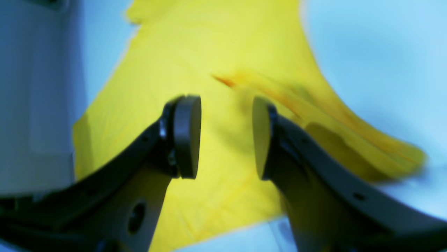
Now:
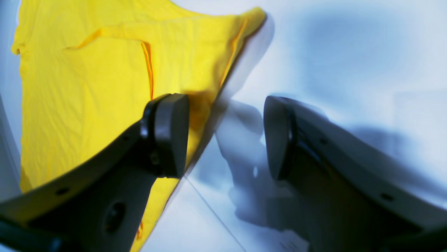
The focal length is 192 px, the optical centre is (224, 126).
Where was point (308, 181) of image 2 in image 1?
on the gripper
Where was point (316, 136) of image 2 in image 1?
on the gripper
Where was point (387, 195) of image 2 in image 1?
on the gripper
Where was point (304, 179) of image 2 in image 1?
on the gripper
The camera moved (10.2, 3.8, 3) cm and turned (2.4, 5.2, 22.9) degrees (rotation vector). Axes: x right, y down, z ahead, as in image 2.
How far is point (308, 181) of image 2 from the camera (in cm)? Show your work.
In image 1: it moves with the camera, so can't triangulate
Depth: about 7.4 cm
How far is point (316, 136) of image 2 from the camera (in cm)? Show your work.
In image 1: it moves with the camera, so can't triangulate
Depth: about 7.5 cm
